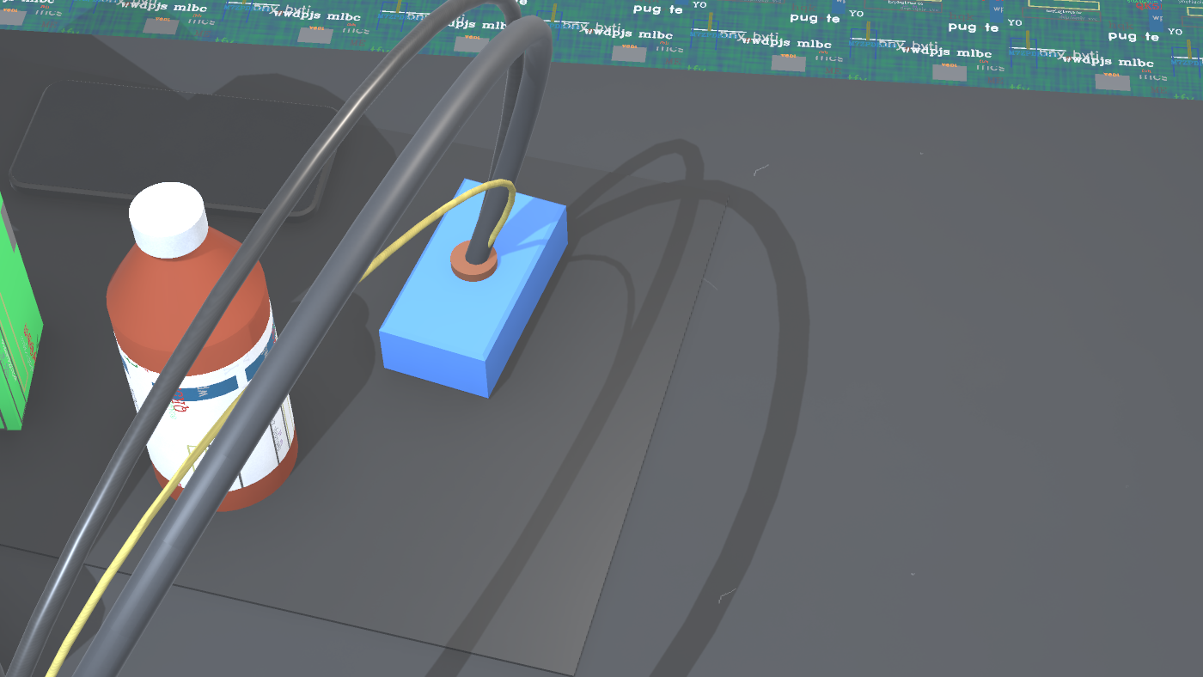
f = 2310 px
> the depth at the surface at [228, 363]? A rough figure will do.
964 millimeters
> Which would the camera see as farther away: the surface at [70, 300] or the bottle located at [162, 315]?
the surface at [70, 300]
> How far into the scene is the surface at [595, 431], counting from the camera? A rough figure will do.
1063 millimeters
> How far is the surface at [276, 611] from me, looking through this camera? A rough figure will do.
1007 millimeters
